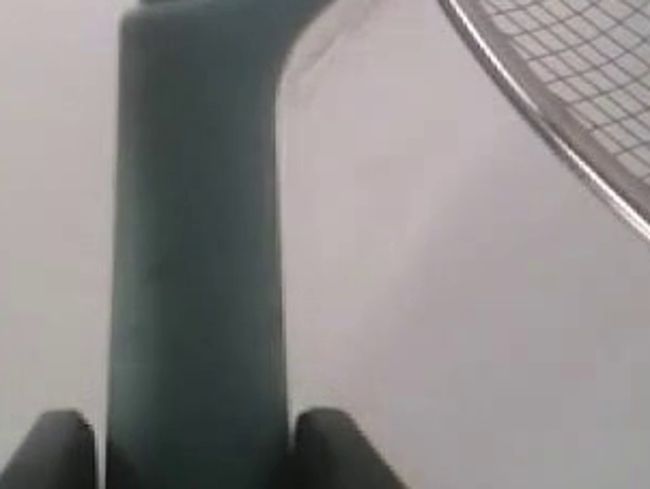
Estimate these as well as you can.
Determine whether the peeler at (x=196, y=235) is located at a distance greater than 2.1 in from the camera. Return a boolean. true
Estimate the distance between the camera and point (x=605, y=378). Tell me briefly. 9.9 in, roughly.
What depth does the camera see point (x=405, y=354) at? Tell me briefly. 11.0 in from the camera.
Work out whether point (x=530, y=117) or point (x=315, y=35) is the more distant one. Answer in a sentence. That's point (x=315, y=35).
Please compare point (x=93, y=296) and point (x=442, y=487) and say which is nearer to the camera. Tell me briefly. point (x=442, y=487)
